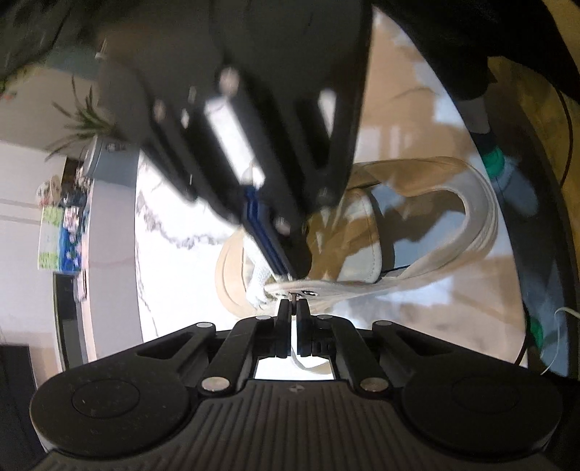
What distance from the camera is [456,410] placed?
0.134ft

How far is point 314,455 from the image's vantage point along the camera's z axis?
35 millimetres

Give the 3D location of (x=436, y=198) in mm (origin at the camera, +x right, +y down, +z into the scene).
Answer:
(97, -30, 167)

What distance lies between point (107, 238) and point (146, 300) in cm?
113.1

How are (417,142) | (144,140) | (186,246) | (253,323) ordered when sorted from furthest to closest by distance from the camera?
1. (186,246)
2. (417,142)
3. (253,323)
4. (144,140)

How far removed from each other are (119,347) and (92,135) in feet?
4.32

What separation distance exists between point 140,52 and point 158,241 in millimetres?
387

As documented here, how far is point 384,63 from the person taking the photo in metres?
0.20

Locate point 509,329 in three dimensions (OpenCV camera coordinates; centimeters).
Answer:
(14.5, 6.0, 13.3)

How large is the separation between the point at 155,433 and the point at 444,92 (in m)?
0.26

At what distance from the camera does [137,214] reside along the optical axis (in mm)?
462

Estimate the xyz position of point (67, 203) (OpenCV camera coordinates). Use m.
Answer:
(-1.350, -0.225, 1.173)

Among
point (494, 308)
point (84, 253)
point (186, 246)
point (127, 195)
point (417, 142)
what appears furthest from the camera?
point (127, 195)

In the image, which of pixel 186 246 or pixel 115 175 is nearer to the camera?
pixel 186 246

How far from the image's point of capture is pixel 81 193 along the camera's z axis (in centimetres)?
123.8

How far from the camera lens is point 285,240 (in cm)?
11.0

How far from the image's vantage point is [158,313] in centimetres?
38.0

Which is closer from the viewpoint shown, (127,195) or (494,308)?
(494,308)

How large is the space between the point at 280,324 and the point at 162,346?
5.5 centimetres

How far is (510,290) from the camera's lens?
0.14 m

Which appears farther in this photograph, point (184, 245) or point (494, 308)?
point (184, 245)

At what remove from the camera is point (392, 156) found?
0.20m

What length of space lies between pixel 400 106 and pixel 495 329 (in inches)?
7.38
